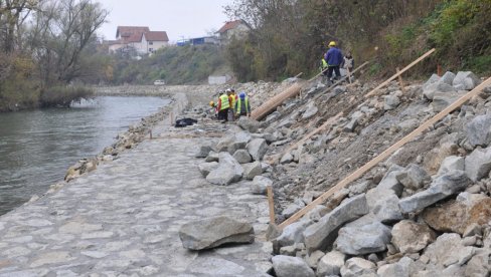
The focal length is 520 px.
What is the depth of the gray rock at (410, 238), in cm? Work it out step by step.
Endpoints: (391, 235), (435, 235)
Actual size ≈ 37.2 cm
Apparent size = 435 - 391 = 44 px
Depth = focal length × actual size / apparent size = 520 × 37.2 / 44 = 439.6 cm
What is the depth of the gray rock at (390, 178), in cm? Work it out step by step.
Endpoints: (398, 164), (387, 189)
Actual size ≈ 26.7 cm
Apparent size = √((398 - 387)² + (189 - 164)²) = 27 px
Depth = focal length × actual size / apparent size = 520 × 26.7 / 27 = 514.2 cm
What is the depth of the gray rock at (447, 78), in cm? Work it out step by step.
Endpoints: (440, 78), (452, 82)
Actual size ≈ 21.3 cm
Apparent size = √((452 - 440)² + (82 - 78)²) = 13 px
Depth = focal length × actual size / apparent size = 520 × 21.3 / 13 = 852.0 cm
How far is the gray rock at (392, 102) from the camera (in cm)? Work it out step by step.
Endpoints: (383, 102), (400, 102)
Actual size ≈ 29.5 cm
Apparent size = 400 - 383 = 17 px
Depth = focal length × actual size / apparent size = 520 × 29.5 / 17 = 902.4 cm
